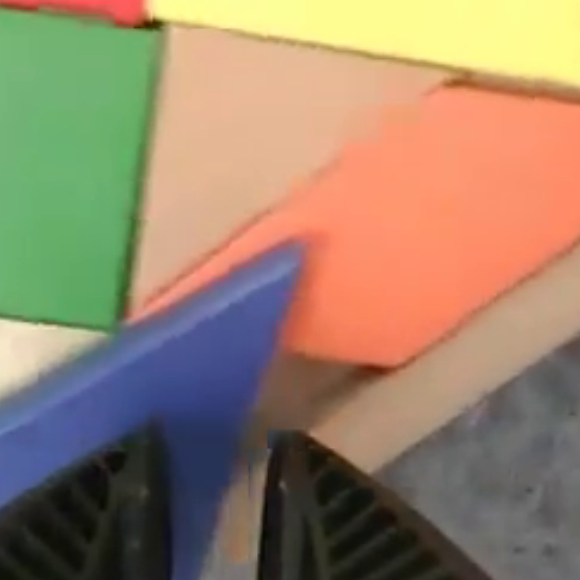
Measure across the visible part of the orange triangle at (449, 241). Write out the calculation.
Real span ≈ 2.6 cm
Edge pixels: (373, 134), (492, 301)
Apparent span = √((492 - 373)² + (301 - 134)²) = 205 px
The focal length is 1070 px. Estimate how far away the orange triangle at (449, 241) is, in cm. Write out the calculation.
Distance from the camera = focal length × real span / apparent span = 1070 × 2.6 / 205 = 13.6 cm
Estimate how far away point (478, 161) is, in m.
0.13
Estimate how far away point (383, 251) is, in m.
0.13
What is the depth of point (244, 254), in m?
0.13
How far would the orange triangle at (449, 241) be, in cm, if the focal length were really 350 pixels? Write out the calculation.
Distance from the camera = focal length × real span / apparent span = 350 × 2.6 / 205 = 4.4 cm
